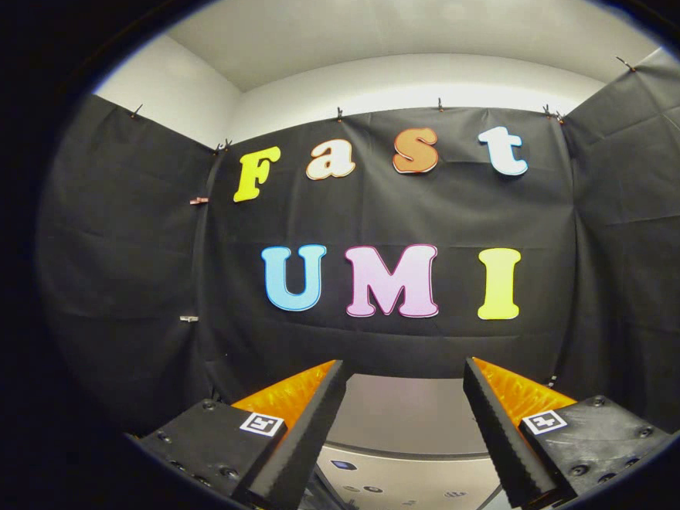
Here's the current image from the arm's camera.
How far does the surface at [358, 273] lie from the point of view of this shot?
0.92 m
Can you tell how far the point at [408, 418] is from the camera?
0.34 m
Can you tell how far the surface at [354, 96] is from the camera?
1.26 m
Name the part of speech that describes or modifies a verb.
An adverb
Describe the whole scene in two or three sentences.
A fisheye view shows a black fabric backdrop clipped up around a space with pale walls and a ceiling above it. Colorful cut-out letters on the fabric spell "Fast UMI" in two rows. Two black and orange gripper fingers, with square black-and-white markers beside them, reach in from the bottom.
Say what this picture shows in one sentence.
The picture shows a two-fingered gripper in front of a black cloth backdrop decorated with colorful letters.
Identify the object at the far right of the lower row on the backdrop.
It is a yellow cut-out letter I.
